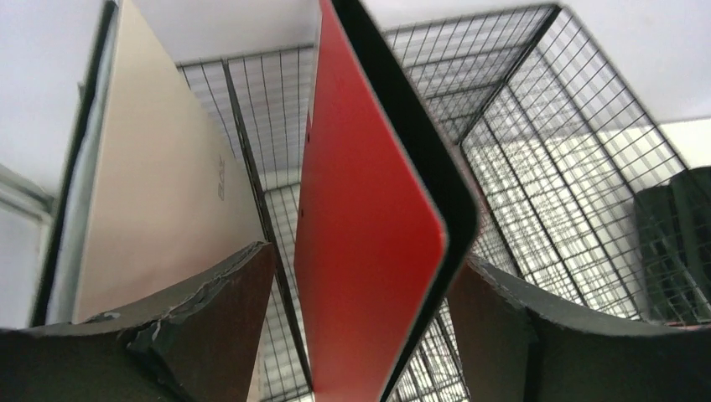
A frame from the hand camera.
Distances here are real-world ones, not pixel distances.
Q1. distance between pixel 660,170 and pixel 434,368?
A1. distance from pixel 660,170 to pixel 434,368 is roughly 48.3 cm

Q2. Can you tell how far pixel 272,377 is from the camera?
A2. The range from the camera to pixel 272,377 is 40.9 cm.

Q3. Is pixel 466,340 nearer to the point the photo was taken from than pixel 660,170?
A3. yes

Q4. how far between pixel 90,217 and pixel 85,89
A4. The distance separating pixel 90,217 and pixel 85,89 is roughly 6.3 cm.

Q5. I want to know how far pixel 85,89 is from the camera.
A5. From the lens, pixel 85,89 is about 16.3 cm away.

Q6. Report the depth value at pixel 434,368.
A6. The distance from the camera to pixel 434,368 is 43.9 cm.

